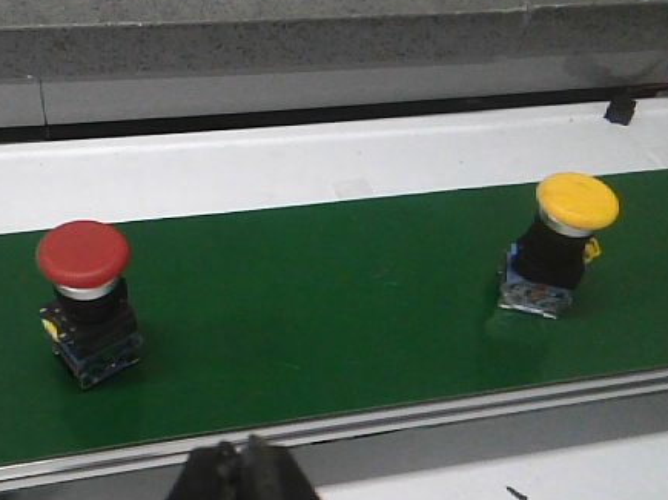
Question: the red button located at (85, 253) broader than 2 centimetres
Answer: yes

